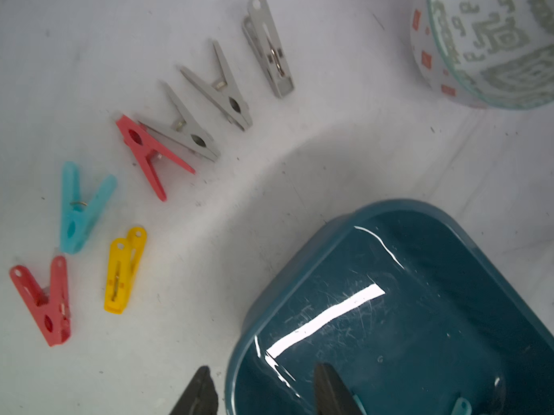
### Is the yellow clothespin @ 127,247 or the light-blue clothespin @ 79,213 located farther from the gripper's fingertips?
the light-blue clothespin

### Tell me if the red clothespin @ 143,146 is on the right or left side of the gripper as shown in the photo.
left

### In the photo, compared with the red clothespin @ 143,146, is the light-blue clothespin @ 79,213 down or up?
down

